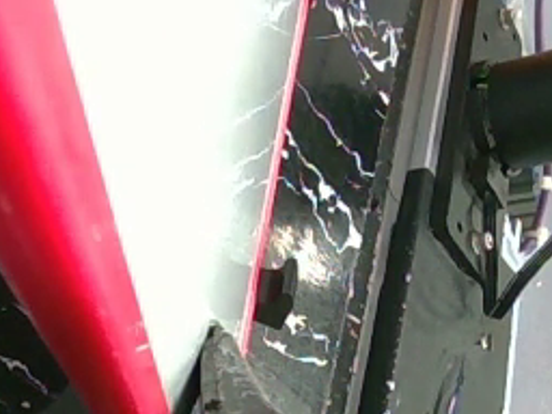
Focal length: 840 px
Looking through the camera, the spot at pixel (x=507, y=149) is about 19.3 in away.
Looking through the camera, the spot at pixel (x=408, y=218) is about 16.5 in away.
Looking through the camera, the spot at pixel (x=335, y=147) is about 15.0 in away.
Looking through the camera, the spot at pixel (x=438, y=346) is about 16.8 in away.
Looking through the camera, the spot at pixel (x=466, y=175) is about 18.3 in away.
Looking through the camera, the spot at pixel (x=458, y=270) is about 17.8 in away.
